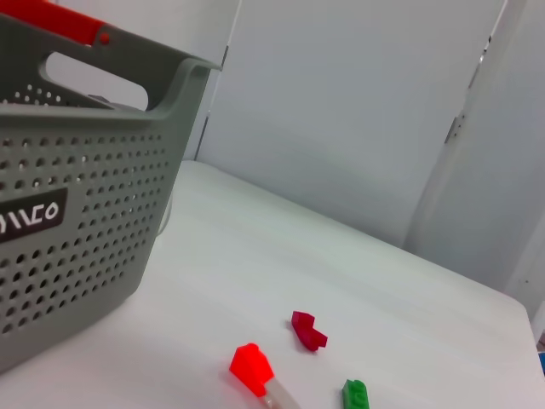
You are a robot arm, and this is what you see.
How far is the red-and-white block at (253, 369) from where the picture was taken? 356 millimetres.
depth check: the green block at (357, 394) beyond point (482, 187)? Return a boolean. False
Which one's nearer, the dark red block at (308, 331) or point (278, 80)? The dark red block at (308, 331).
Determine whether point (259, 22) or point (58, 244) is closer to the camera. Point (58, 244).
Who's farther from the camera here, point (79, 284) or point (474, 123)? Point (474, 123).
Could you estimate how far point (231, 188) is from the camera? 846 millimetres.
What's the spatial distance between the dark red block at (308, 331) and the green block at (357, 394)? 81 millimetres.
